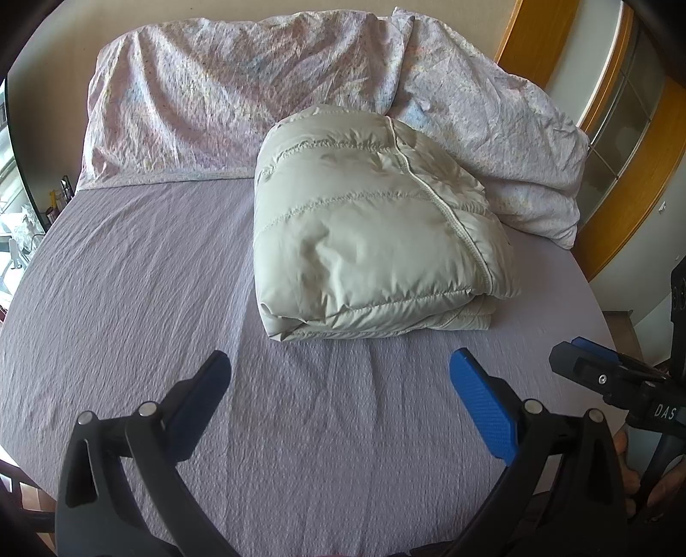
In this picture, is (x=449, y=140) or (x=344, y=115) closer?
(x=344, y=115)

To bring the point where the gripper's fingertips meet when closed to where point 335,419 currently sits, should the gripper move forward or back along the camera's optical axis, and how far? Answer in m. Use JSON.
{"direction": "forward", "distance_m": 0.073}

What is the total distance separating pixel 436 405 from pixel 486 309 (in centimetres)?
12.3

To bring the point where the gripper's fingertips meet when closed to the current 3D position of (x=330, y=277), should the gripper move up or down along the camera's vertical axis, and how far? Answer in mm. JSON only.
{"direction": "up", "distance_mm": 36}

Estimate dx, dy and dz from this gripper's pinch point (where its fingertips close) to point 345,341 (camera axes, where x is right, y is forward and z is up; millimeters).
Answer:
(4, 122, -26)

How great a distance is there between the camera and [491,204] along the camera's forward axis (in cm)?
46.0

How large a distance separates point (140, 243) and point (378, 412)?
0.332 metres

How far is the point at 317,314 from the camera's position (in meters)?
0.203

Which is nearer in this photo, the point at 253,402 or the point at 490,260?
the point at 253,402

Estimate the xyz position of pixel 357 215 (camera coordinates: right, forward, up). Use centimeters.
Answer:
(1.4, 24.2, 5.9)

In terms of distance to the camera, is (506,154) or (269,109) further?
(506,154)

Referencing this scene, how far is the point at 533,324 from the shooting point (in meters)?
0.335

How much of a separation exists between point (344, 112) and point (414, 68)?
0.559ft

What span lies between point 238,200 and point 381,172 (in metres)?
0.200

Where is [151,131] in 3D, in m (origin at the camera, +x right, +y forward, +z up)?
(-0.308, 0.293, 0.240)

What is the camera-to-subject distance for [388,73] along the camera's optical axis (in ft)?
1.082

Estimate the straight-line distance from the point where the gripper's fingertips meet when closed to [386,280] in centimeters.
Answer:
9.8

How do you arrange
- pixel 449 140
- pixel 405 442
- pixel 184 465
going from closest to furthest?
pixel 184 465
pixel 405 442
pixel 449 140

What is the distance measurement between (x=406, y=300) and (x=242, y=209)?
24.6 cm

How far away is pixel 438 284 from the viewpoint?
226 millimetres

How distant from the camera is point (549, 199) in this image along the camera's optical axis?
1.476 feet

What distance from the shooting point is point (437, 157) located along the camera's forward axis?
32.7 centimetres

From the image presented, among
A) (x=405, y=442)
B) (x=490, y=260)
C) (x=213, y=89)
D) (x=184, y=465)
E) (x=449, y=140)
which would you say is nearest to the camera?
(x=184, y=465)

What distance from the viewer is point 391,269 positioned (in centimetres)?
21.9

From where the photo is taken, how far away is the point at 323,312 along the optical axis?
0.669 ft

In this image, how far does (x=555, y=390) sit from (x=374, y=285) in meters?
0.333

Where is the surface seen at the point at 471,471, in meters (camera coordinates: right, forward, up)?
(0.131, 0.189, -0.194)
